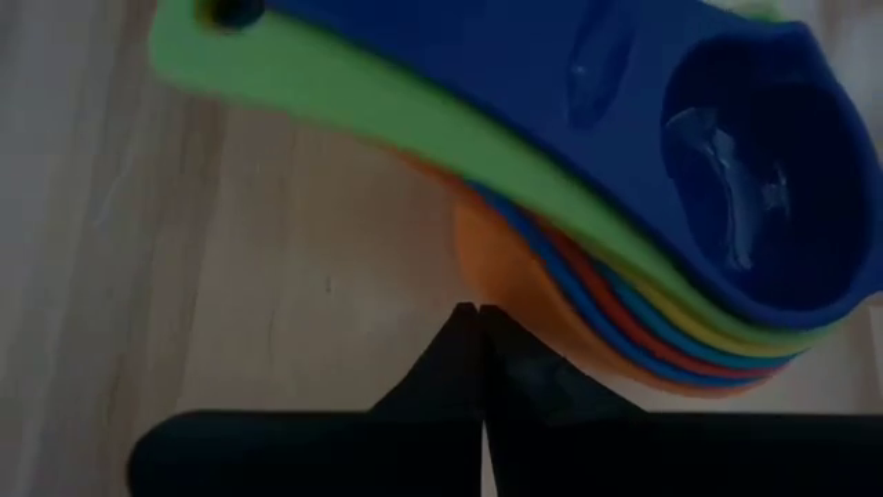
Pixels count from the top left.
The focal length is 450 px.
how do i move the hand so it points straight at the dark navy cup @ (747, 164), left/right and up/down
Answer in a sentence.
Adjust 5.0 cm to the right and 4.2 cm up.
